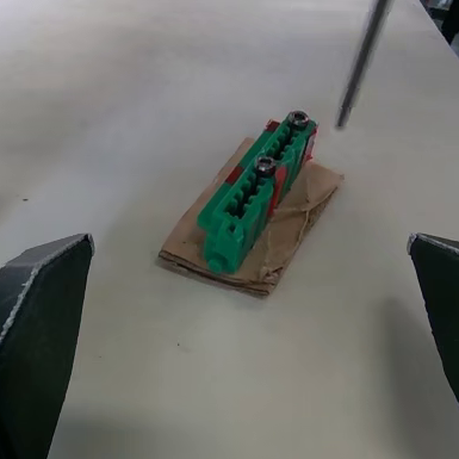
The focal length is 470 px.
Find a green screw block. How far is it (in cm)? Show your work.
Position in the image: (233, 218)
Edge pixels: (230, 174), (275, 203)
Size in pixels = sqrt((275 - 230)^2 + (203 - 174)^2) = 54 px
True size ≈ 1.2 cm
Depth = focal length * true size / size in pixels = 470 * 1.2 / 54 = 10.4 cm
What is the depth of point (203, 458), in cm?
7.9
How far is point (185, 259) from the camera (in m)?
0.10
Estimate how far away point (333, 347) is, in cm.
9.5
